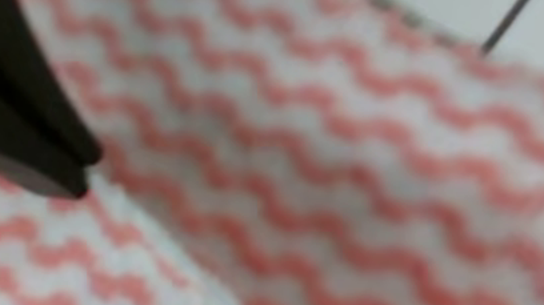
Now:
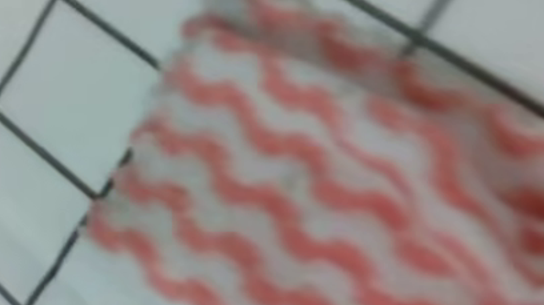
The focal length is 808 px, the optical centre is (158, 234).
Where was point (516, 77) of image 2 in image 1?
out of view
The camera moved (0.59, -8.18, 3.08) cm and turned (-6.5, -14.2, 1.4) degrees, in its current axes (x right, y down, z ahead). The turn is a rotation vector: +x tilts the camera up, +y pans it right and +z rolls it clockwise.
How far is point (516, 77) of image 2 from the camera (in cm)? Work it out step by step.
Match in image 1: out of view, so can't triangulate
Estimated depth: about 17.8 cm
